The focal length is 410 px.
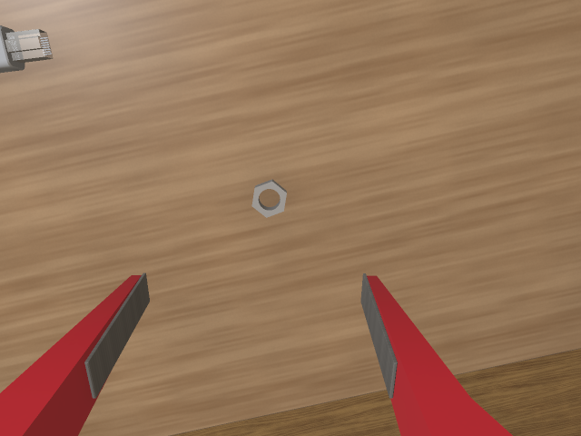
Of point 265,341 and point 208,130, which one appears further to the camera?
point 265,341

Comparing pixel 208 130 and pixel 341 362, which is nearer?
pixel 208 130

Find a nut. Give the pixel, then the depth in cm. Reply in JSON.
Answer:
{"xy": [265, 209], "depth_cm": 20.6}

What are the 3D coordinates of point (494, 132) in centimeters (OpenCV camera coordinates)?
(10.3, -4.3, 20.8)

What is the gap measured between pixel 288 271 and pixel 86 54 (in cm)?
14.4

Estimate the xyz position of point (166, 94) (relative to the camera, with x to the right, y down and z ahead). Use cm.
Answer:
(-6.0, -6.0, 19.9)

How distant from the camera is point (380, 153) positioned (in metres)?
0.209

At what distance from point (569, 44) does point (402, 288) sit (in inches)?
5.73

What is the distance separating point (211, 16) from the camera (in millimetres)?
192

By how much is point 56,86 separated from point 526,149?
0.767 ft

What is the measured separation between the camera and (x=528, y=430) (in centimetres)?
136.1

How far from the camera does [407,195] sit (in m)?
0.214

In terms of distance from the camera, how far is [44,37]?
18.6cm

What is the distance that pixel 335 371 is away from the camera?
0.235 m

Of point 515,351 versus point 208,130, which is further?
point 515,351

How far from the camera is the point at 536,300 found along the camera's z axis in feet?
0.753

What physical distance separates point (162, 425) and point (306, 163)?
17.2 cm

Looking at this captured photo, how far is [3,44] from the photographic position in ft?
0.591
